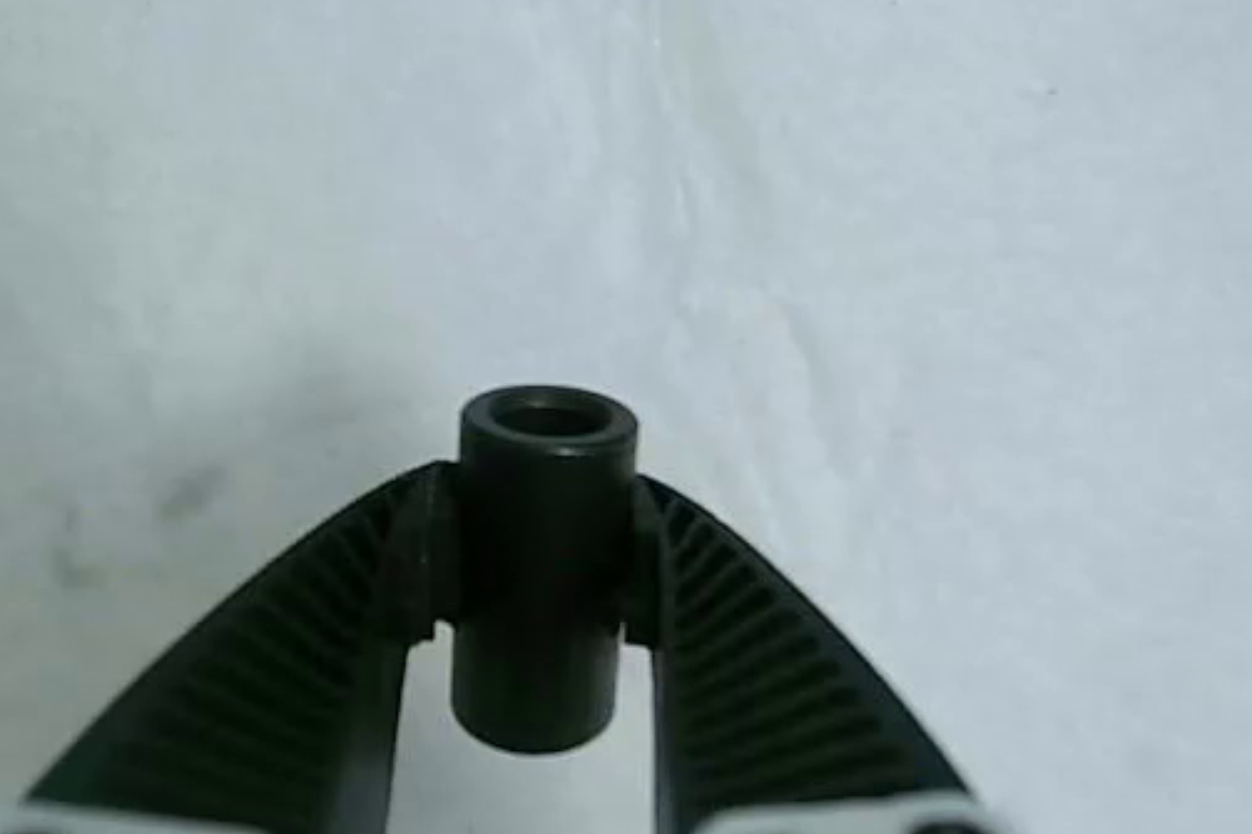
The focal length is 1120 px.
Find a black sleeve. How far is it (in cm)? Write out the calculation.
Location: (546, 558)
Edge pixels: (543, 753), (550, 387)
Span in the image = sqrt((550 - 543)^2 + (753 - 387)^2) = 366 px
Real span: about 4.4 cm
Distance = focal length * real span / span in the image = 1120 * 4.4 / 366 = 13.5 cm
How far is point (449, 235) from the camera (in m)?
0.186
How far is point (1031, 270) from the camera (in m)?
0.178
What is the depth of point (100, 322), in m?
0.188
